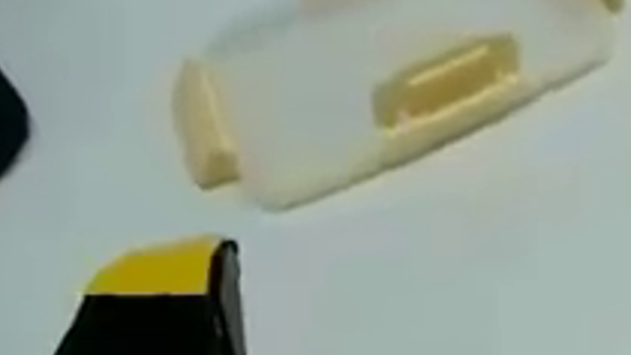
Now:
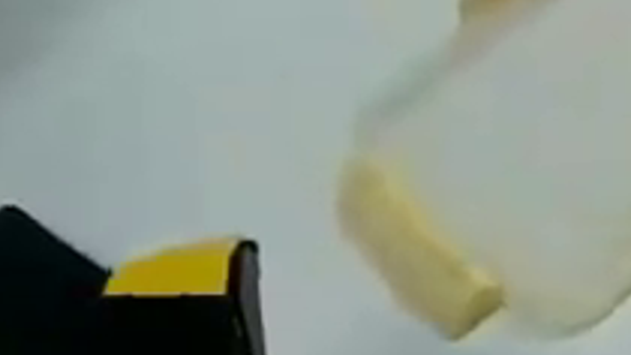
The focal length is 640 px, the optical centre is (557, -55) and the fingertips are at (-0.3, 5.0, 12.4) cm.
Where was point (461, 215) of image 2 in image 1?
[242, 114]
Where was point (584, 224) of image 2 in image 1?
[319, 142]
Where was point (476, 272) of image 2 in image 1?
[223, 141]
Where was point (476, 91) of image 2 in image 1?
[298, 41]
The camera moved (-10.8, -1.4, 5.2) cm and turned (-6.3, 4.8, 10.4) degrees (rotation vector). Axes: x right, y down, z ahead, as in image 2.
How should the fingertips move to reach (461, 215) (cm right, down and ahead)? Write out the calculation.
In image 1: (242, 114)
Lens distortion: too large to triangulate
Depth: about 18.5 cm
Right of the camera: about -3.0 cm
Down from the camera: about 8.4 cm
Offset = (right, down, depth) - fingertips = (-3.0, 8.4, 18.5) - (-0.3, 5.0, 12.4) = (-2.7, 3.4, 6.1) cm
Would the fingertips close on that exact spot? no
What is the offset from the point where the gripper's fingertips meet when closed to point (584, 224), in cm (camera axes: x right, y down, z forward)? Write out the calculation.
In image 1: (319, 142)
Lens distortion: too large to triangulate
Depth: about 18.0 cm
Right of the camera: about 0.8 cm
Down from the camera: about 8.4 cm
Offset = (right, down, depth) - fingertips = (0.8, 8.4, 18.0) - (-0.3, 5.0, 12.4) = (1.1, 3.4, 5.6) cm
Would the fingertips close on that exact spot? no
